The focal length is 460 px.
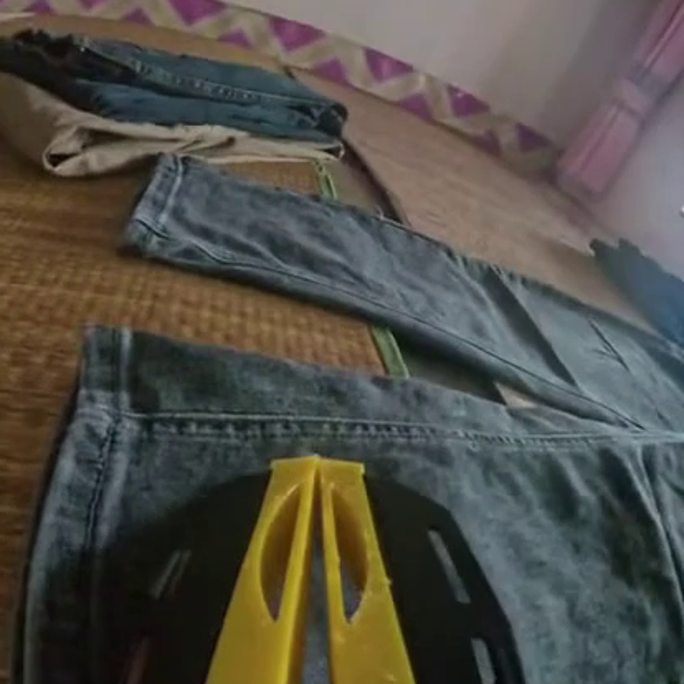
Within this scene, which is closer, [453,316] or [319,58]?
[453,316]

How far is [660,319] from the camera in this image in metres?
0.864

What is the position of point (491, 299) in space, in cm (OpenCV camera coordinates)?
(15.6, -4.8, 48.4)

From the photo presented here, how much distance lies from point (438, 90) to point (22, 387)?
2.215 meters

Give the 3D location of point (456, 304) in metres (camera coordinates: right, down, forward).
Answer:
(0.104, -0.036, 0.425)

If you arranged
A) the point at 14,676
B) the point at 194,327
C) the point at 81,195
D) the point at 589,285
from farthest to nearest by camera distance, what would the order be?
the point at 589,285 → the point at 81,195 → the point at 194,327 → the point at 14,676

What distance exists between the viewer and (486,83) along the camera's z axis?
198.3 centimetres

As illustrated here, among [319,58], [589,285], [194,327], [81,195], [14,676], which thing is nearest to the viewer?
[14,676]

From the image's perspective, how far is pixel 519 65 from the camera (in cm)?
193.3

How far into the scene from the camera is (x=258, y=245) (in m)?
0.345

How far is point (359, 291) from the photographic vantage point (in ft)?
1.153

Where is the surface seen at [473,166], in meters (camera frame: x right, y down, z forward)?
(0.382, -0.530, 1.338)

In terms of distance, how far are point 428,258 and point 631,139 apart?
2.039m

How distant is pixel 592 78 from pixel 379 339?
7.960ft

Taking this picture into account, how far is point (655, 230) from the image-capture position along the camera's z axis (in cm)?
176.7

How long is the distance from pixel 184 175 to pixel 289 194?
0.351ft

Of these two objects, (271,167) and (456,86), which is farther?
(456,86)

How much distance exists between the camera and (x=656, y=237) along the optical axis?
5.751ft

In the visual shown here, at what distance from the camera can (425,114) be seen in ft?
6.684

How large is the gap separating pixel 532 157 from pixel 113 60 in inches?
90.39

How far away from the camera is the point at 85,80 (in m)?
0.356

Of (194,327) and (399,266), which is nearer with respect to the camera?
(194,327)

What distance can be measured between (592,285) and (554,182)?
1.698 metres
